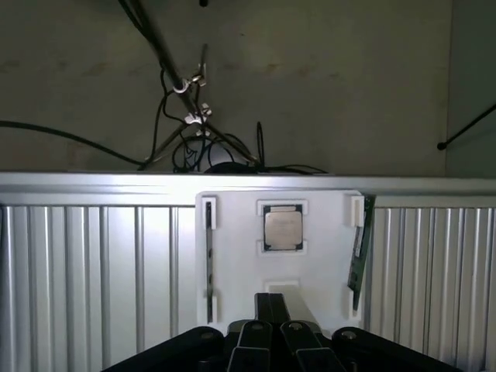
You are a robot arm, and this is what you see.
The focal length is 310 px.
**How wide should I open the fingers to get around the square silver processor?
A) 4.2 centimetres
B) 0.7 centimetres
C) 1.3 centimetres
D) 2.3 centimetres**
A

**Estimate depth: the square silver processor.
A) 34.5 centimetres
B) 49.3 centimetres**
A

